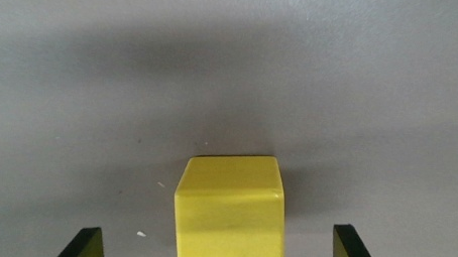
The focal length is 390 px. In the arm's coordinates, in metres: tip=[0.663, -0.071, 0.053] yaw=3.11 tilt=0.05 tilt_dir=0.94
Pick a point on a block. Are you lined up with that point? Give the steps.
Block: at (227, 222)
Where the gripper would land: (221, 216)
Error right in the picture ~ 0.002 m
Error up in the picture ~ -0.003 m
Picture right, in the arm's axes = (cos(yaw), sin(yaw)) = (cos(3.11), sin(3.11)) = (-1.000, 0.032)
Picture up, in the arm's axes = (-sin(yaw), cos(yaw)) = (-0.032, -1.000)
Move = error right * picture right + error up * picture up = 0.002 * (-1.000, 0.032) + (-0.003) * (-0.032, -1.000) = (-0.002, 0.003) m
New position = tip + move = (0.663, -0.071) + (-0.002, 0.003) = (0.661, -0.068) m
Length of the move = sqrt((-0.002)**2 + 0.003**2) = 0.004 m
Lined up (within 0.02 m)? 0.004 < 0.02, so yes
